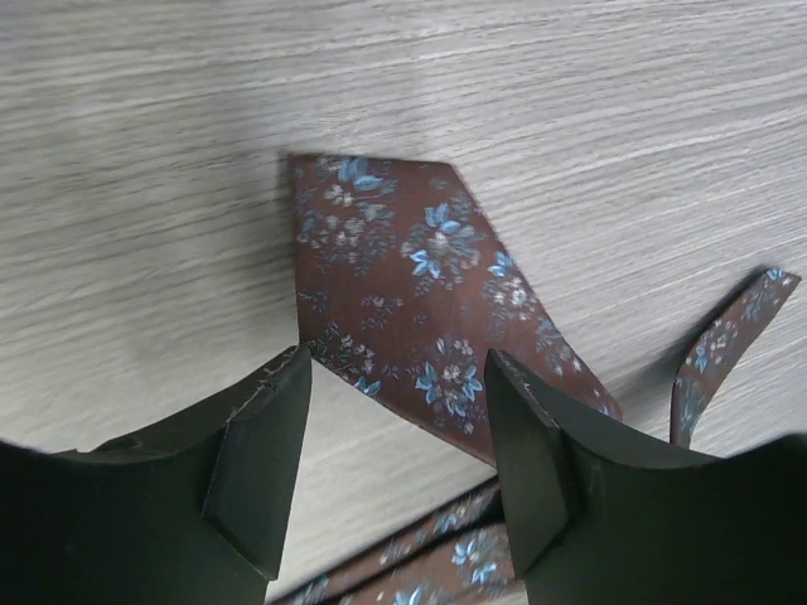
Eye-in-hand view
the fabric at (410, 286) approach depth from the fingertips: 1.2 in.
